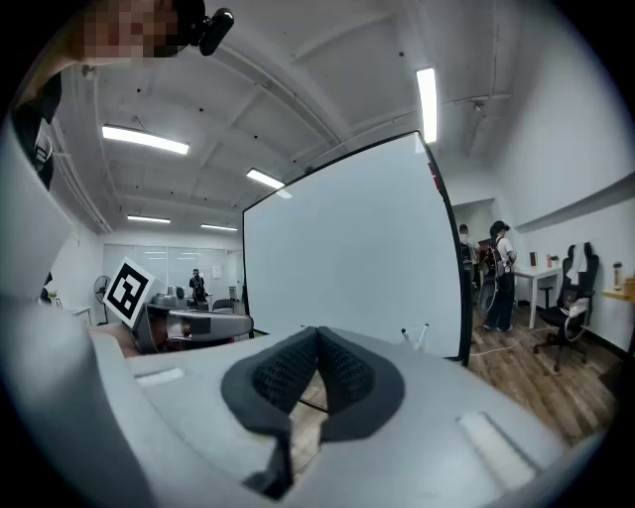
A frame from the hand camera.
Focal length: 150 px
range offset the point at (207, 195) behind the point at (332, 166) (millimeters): 3218
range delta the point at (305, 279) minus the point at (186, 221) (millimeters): -3462
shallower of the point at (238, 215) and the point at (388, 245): point at (388, 245)
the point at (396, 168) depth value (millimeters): 527
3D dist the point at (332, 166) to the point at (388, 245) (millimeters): 474
